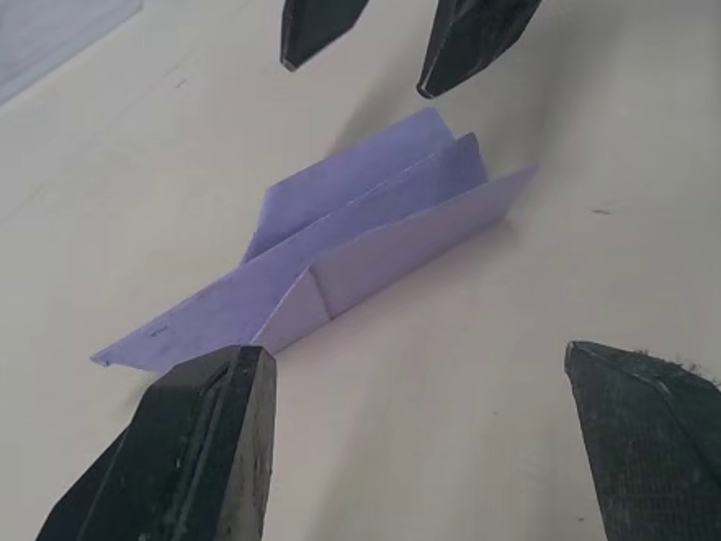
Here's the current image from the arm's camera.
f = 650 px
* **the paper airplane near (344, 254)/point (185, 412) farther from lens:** paper airplane near (344, 254)
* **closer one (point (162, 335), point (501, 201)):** point (162, 335)
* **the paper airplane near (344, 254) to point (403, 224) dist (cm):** 2.1
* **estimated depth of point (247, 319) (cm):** 20.3
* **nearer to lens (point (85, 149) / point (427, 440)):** point (427, 440)
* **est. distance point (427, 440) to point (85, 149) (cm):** 29.7
